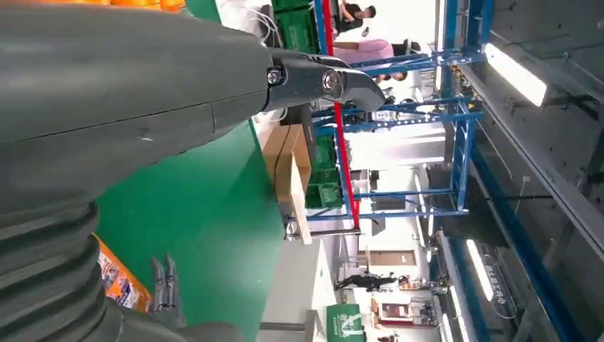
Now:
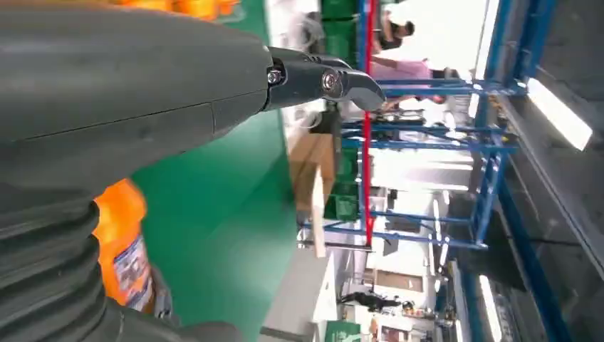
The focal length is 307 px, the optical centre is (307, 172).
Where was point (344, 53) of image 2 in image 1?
[303, 41]
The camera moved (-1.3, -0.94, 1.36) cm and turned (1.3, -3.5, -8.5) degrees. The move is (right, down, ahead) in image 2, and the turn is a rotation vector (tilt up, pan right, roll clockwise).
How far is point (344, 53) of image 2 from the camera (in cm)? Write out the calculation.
Same point in image 1: (303, 41)
Lens distortion: small
With the camera's turn undone = (303, 41) rotated by (-1.3, 3.5, 8.5) degrees = (340, 51)
Disparity in x = 340 - 344 = -4 px, too small to triangulate
Estimated depth ≈ 222.5 cm
